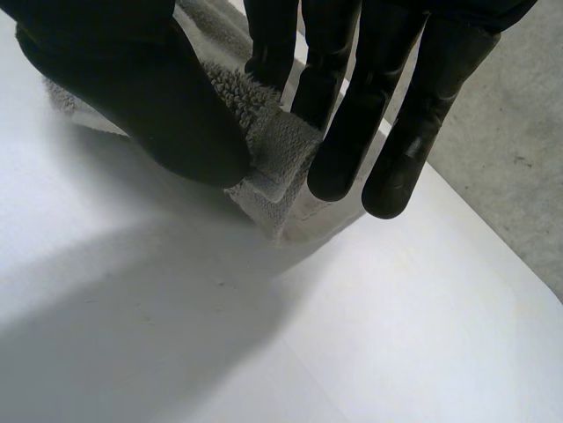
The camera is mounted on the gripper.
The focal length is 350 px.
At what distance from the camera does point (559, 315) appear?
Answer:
Roughly 52.2 cm.
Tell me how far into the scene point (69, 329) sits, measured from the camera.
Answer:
Approximately 13.1 cm.
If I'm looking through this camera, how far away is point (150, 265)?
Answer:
About 16.8 cm from the camera.
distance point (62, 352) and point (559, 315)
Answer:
Approximately 65.2 cm.
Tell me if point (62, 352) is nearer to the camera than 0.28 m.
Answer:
Yes.
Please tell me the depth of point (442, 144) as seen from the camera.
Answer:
Point (442, 144) sits about 61.6 cm away.
